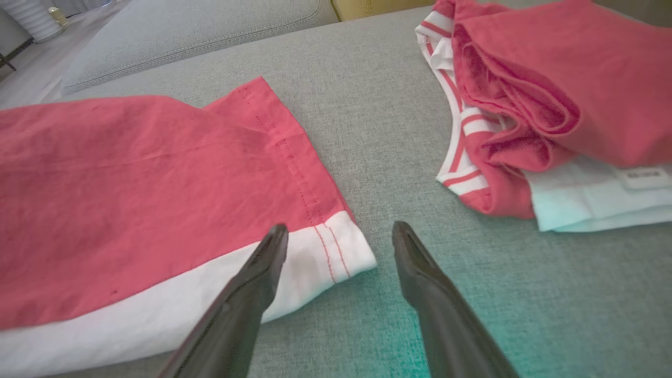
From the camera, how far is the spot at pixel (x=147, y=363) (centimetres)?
approx. 10.6 cm
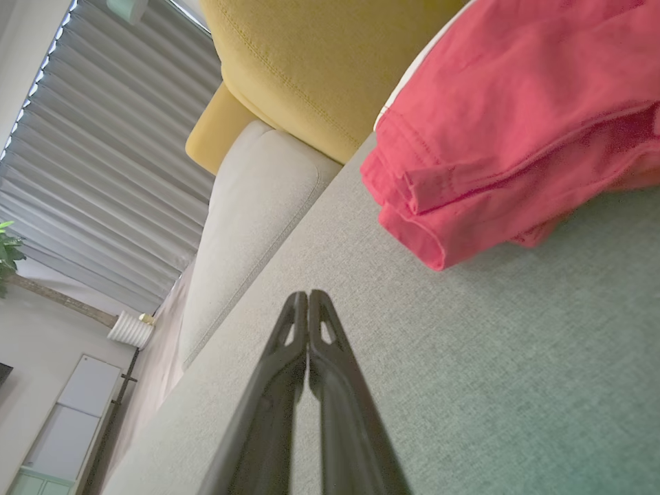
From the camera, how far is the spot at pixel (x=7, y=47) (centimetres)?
approx. 280.6 cm
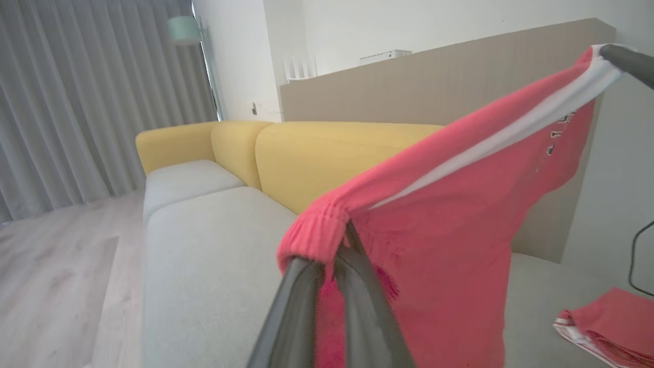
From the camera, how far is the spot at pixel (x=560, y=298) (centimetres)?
approx. 46.7 cm
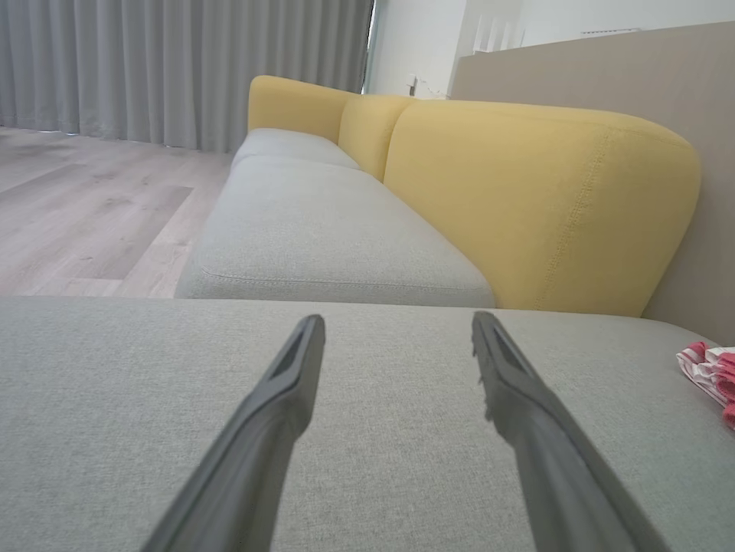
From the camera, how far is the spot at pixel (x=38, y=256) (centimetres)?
approx. 121.7 cm
